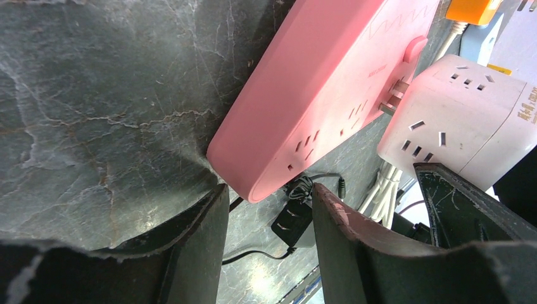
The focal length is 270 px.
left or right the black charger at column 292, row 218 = right
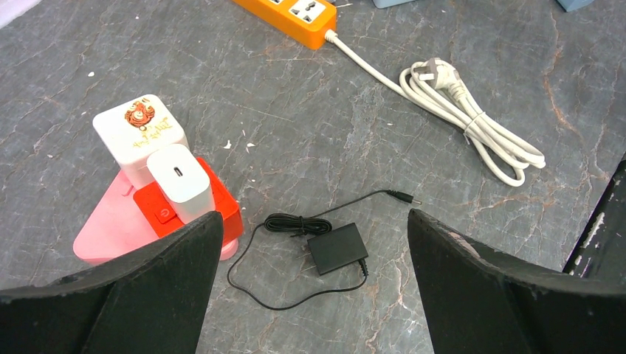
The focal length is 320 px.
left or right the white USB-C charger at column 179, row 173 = left
